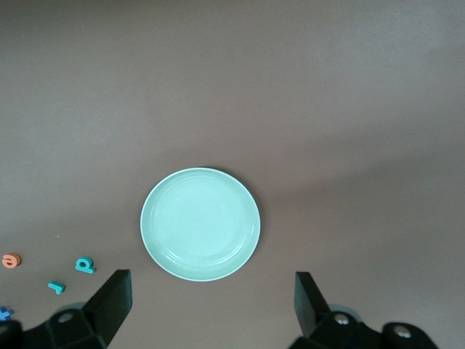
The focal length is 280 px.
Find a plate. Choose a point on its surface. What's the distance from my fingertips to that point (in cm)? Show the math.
Where the fingertips would meet: pixel (215, 278), depth ≈ 16.4 cm
Plate: pixel (200, 216), depth ≈ 48.5 cm
Forward = object depth − fingertip depth = 48.5 − 16.4 = 32.1 cm
Right of the fingertips ≈ -4.7 cm
Down from the fingertips ≈ 1.0 cm
Straight-line distance = √(forward² + right² + down²) = √(32.1² + (-4.7)² + 1.0²) = 32.5 cm
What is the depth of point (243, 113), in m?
0.456
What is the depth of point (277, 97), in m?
0.451
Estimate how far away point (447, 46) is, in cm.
43.9
